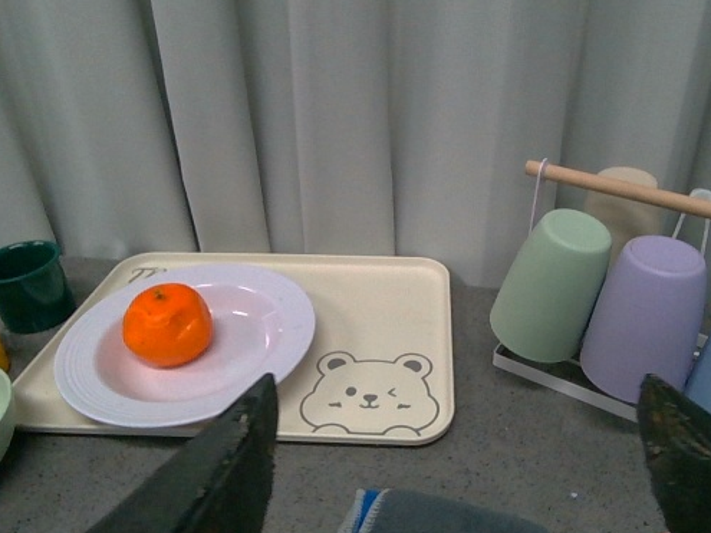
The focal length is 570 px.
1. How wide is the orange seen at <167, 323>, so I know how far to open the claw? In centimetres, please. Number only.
7.6
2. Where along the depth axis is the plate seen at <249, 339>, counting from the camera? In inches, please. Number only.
21.7
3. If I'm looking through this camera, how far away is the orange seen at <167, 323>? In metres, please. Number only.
0.493
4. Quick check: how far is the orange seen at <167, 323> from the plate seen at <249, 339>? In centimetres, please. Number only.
8.4
